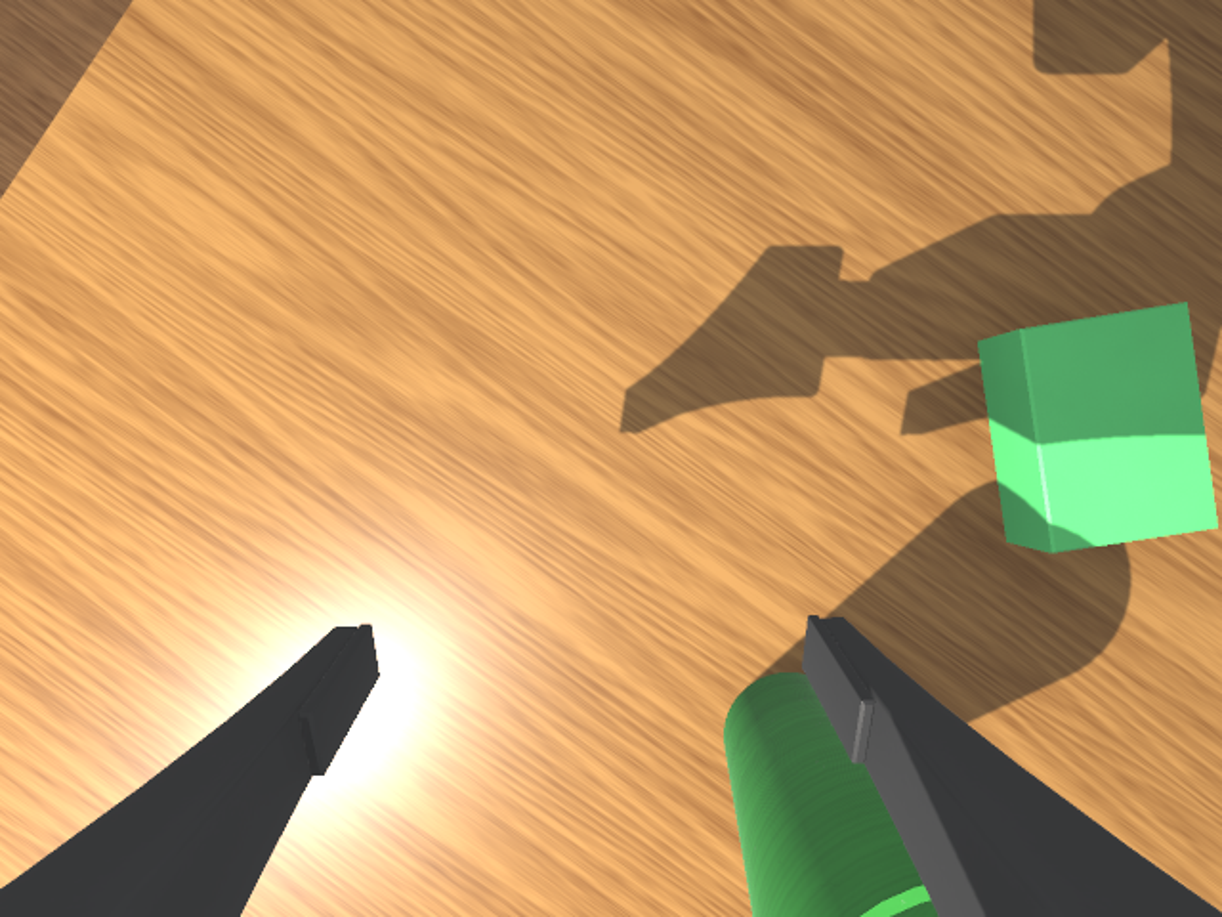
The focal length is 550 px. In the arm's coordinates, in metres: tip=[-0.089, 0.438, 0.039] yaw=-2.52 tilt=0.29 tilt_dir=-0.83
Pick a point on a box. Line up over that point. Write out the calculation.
Box: pixel (1098, 430)
Spot straight below the gripper: (604, 557)
Gap right in the image ≈ 0.167 m
Gap up in the image ≈ 0.045 m
Image right, in the arm's axes = (cos(yaw), sin(yaw)) = (cos(-2.52), sin(-2.52)) = (-0.813, -0.582)
Image up, in the arm's axes = (-sin(yaw), cos(yaw)) = (0.582, -0.813)
Move = gap right × image right + gap up × image up = 0.167 × (-0.813, -0.582) + 0.045 × (0.582, -0.813) = (-0.110, -0.134) m
New position = tip + move = (-0.089, 0.438) + (-0.110, -0.134) = (-0.199, 0.304) m
Length of the move = √((-0.110)² + (-0.134)²) = 0.173 m
Lined up already (within 0.02 m)? 0.173 ≥ 0.02, so no
